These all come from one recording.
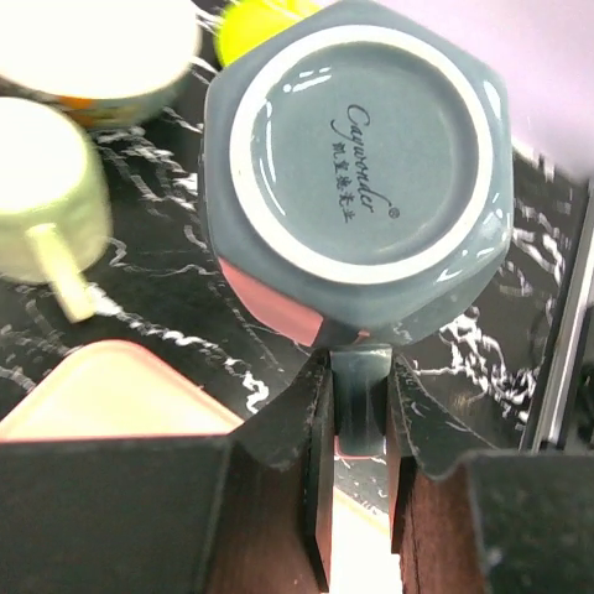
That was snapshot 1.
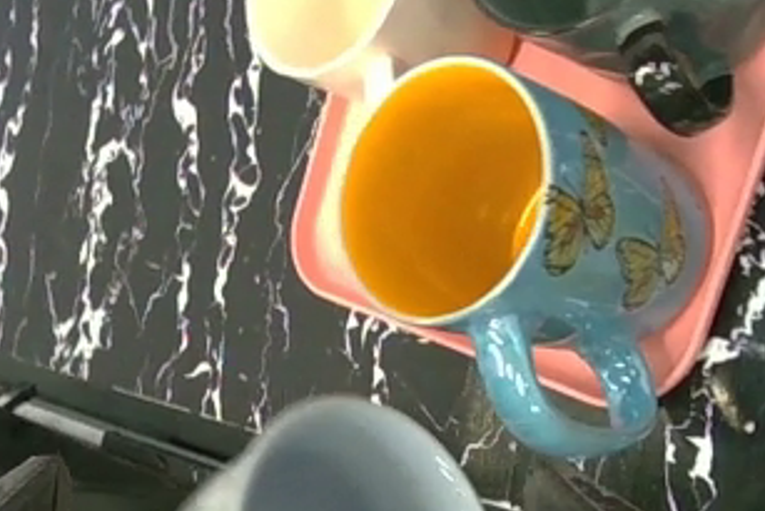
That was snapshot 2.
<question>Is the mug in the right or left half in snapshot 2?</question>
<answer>Right.</answer>
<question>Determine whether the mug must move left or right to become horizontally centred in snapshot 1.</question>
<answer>Right.</answer>
